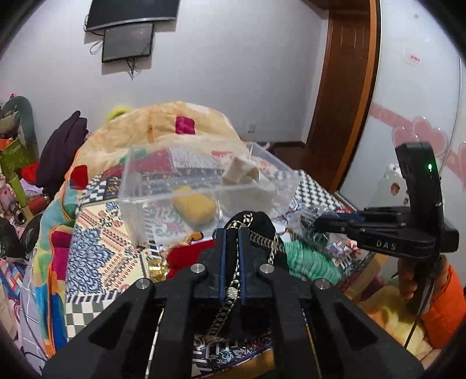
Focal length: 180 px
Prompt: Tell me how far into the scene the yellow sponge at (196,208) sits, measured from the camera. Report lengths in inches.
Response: I'd estimate 8.2 in.

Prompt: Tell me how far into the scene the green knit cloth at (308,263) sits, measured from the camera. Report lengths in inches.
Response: I'd estimate 7.0 in.

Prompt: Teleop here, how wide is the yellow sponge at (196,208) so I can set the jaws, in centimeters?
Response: About 4.7 cm, judging by the image.

